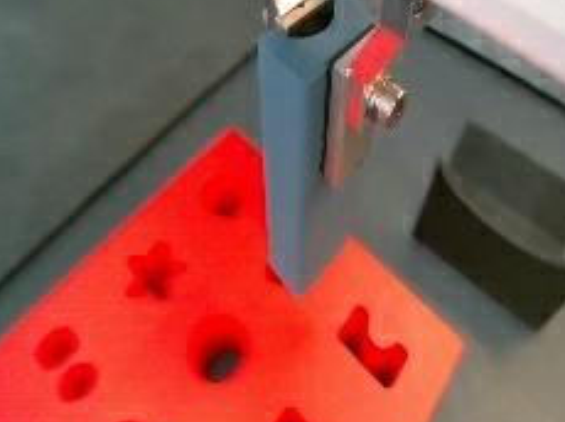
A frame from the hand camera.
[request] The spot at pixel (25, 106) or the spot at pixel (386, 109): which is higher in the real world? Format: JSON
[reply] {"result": "spot at pixel (386, 109)"}
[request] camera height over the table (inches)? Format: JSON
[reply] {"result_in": 11}
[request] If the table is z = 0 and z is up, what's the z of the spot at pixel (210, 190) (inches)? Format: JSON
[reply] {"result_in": 2}
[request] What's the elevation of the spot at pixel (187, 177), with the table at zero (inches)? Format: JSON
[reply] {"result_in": 2}
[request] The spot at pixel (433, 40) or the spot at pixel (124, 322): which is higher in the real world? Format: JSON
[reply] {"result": "spot at pixel (124, 322)"}
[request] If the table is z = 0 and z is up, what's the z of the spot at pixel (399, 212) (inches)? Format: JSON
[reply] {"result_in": 0}
